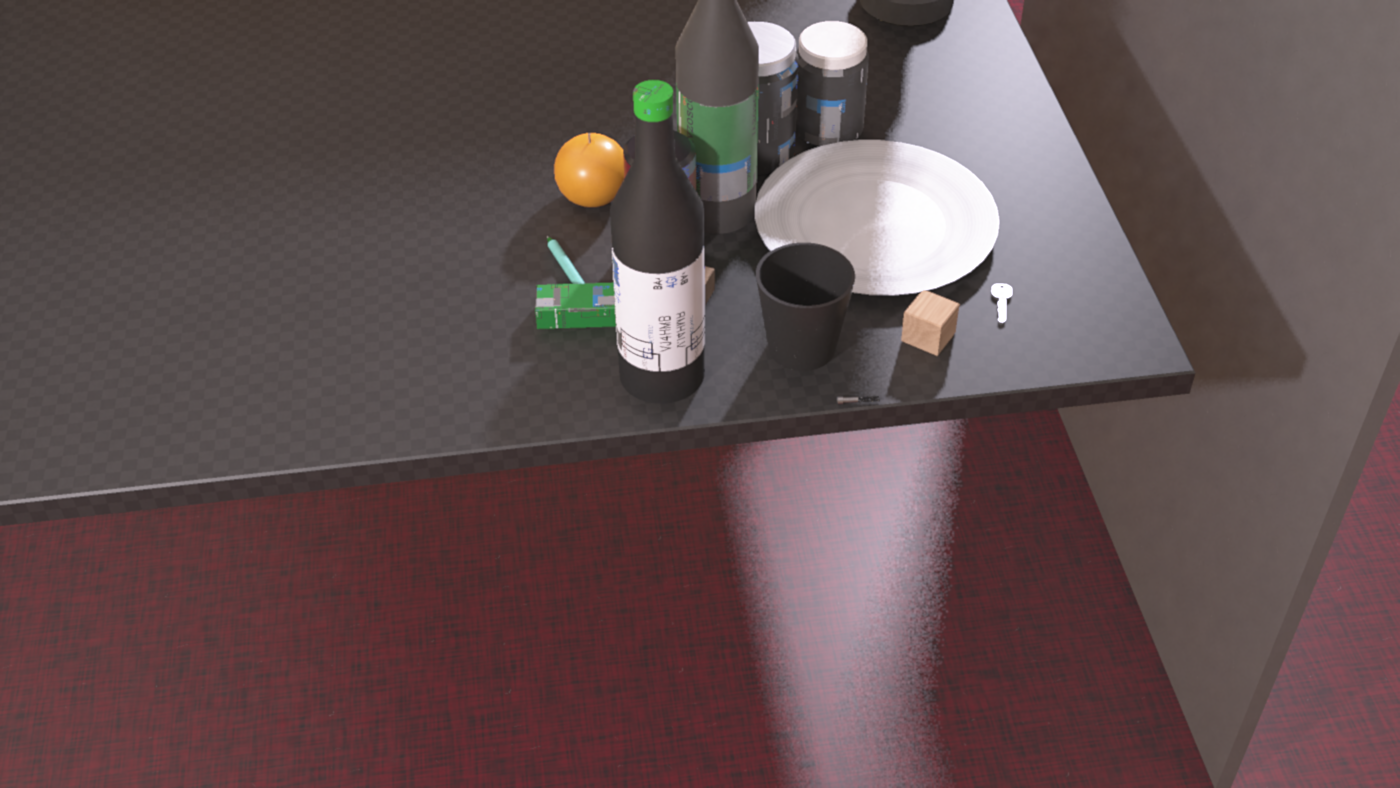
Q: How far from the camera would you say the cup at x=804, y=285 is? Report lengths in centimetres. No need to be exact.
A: ~149 cm.
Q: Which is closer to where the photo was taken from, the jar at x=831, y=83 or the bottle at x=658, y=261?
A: The bottle.
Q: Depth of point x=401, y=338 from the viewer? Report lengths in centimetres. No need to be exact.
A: ~151 cm.
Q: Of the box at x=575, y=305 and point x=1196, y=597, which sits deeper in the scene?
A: Point x=1196, y=597.
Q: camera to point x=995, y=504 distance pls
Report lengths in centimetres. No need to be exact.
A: ~232 cm.
